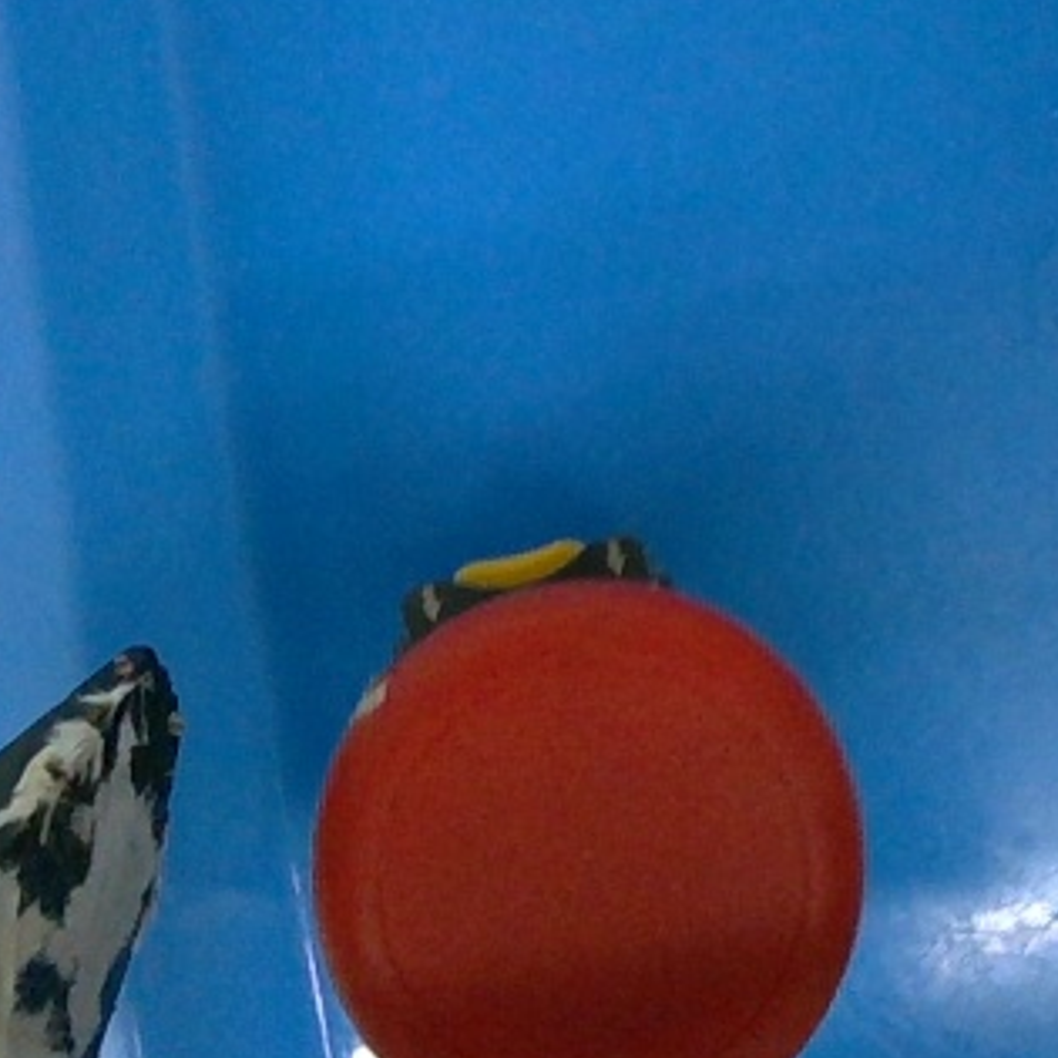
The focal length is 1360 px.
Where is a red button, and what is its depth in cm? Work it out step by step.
Position in the image: (589, 868)
Opposite edges: (343, 739), (844, 976)
Size in the image = √((844 - 343)² + (976 - 739)²) = 554 px
True size ≈ 3.9 cm
Distance = focal length · true size / size in the image = 1360 · 3.9 / 554 = 9.6 cm
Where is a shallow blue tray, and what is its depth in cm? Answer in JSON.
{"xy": [629, 52], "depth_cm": 18.1}
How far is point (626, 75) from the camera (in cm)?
18.0
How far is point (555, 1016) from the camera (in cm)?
9.2
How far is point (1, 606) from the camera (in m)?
0.142
